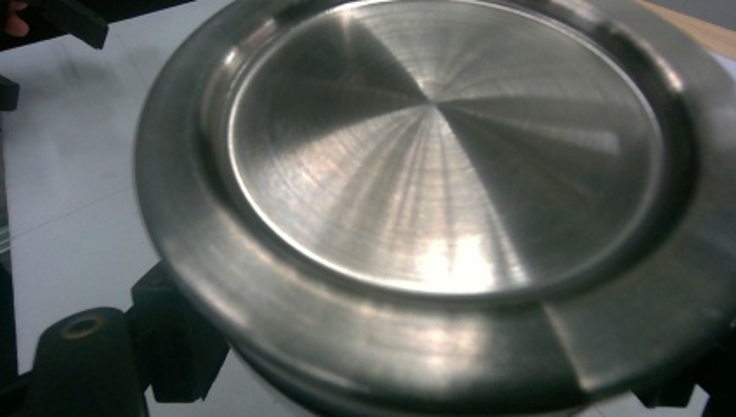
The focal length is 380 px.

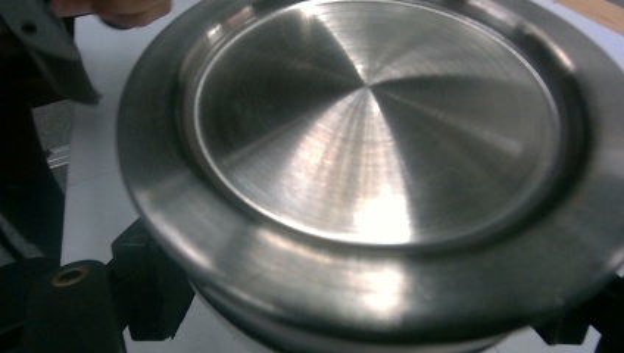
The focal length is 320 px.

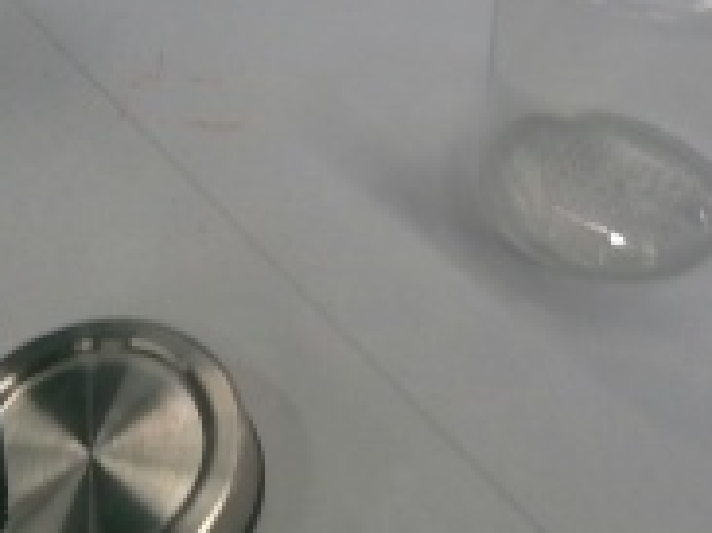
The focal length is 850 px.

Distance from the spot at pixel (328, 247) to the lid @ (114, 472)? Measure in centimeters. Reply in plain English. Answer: Somewhere around 9.2 centimeters.
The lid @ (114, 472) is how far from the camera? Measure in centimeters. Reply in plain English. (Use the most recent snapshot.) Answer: Depth: 18.4 centimeters.
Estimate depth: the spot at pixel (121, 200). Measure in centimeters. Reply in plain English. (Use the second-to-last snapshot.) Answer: 21.2 centimeters or so.
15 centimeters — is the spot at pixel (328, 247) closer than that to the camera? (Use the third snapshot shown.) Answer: No.
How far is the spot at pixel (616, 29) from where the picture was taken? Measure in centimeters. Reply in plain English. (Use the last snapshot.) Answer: Roughly 18.6 centimeters.
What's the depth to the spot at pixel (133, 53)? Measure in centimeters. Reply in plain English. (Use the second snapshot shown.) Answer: Estimated at 31.3 centimeters.
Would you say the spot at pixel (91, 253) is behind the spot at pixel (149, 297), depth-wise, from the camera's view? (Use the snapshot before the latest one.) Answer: Yes.
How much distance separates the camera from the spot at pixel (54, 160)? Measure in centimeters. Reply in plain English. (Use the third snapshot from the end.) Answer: About 26.2 centimeters from the camera.
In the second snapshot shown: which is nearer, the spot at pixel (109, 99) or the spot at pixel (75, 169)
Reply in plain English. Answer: The nearer one is the spot at pixel (75, 169).
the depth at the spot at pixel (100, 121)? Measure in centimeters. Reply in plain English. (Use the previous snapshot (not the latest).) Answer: About 25.8 centimeters.
